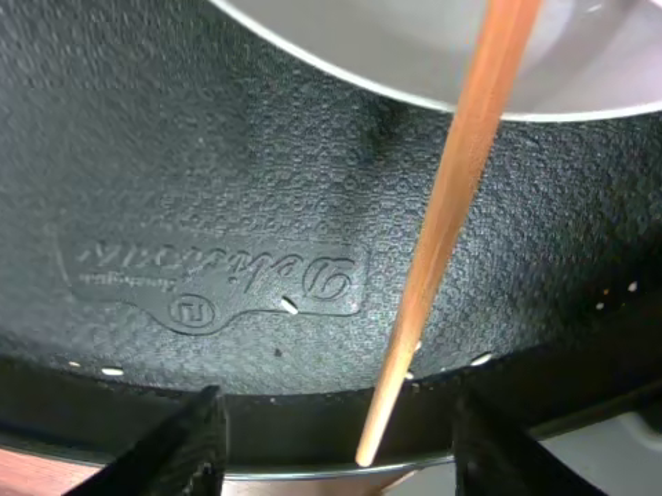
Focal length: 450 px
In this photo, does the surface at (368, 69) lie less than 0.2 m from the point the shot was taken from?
yes
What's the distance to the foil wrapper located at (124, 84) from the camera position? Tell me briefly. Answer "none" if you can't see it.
none
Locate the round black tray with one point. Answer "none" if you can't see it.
(173, 166)
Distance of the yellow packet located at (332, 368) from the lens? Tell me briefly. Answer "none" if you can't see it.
none
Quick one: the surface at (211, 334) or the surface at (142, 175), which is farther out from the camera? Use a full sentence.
When the surface at (142, 175) and the surface at (211, 334) are compared by camera distance, the farther is the surface at (211, 334).
